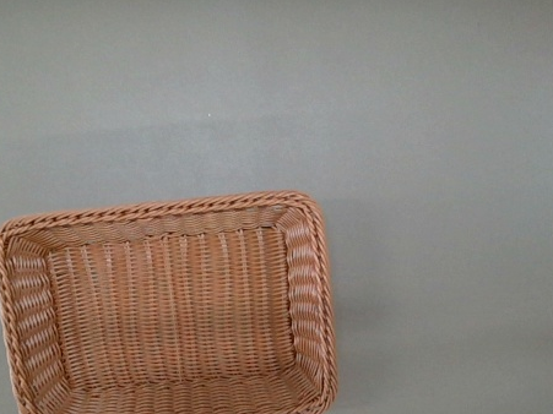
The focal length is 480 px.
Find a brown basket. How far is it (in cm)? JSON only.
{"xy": [156, 206], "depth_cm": 48.2}
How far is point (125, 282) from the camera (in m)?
0.548
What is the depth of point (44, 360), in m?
0.536
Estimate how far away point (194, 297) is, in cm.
55.0
